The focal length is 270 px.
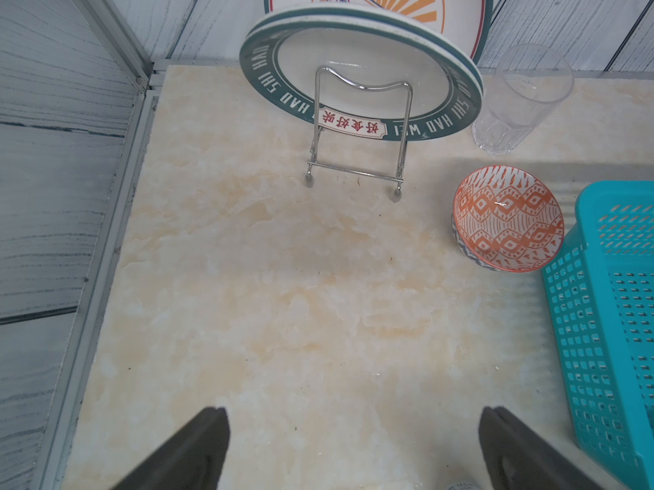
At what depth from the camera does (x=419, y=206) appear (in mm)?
341

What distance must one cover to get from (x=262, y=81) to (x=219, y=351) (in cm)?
25.0

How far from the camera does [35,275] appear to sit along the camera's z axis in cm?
31.4

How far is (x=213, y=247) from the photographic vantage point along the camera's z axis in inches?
13.09

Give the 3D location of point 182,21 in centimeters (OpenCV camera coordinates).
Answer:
(-19.8, -29.1, 41.5)

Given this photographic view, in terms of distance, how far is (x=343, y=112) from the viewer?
12.40 inches

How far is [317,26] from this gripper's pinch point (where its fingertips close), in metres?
0.180

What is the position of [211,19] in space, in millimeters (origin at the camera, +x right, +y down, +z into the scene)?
(-157, -292, 410)

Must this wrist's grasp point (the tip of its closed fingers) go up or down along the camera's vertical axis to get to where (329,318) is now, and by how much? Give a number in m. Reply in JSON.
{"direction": "down", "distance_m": 0.021}

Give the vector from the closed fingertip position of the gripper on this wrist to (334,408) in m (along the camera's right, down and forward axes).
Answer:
(0.001, 0.099, 0.176)

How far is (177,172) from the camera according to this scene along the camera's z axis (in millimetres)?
370

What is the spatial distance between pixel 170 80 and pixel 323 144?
24.4cm

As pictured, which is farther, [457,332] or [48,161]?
[48,161]

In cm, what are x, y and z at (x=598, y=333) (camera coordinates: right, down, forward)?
(21.6, 6.6, 19.9)

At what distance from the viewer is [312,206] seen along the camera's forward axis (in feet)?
1.137

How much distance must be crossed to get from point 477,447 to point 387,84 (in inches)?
12.93

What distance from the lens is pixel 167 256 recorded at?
33.1cm

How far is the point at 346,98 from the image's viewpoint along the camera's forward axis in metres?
0.282

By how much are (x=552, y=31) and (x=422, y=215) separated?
32.5cm

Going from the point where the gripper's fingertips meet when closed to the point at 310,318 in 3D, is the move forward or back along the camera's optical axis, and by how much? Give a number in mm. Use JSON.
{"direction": "forward", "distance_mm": 208}

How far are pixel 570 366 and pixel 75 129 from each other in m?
0.615

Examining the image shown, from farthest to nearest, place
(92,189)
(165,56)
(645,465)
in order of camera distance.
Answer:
(165,56)
(92,189)
(645,465)

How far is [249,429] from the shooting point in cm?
26.6

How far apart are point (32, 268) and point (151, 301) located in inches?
4.82

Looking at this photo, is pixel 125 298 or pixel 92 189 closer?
pixel 125 298

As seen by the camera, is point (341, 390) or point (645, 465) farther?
point (341, 390)

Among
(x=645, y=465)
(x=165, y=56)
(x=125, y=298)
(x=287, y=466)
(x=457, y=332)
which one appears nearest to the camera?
(x=645, y=465)
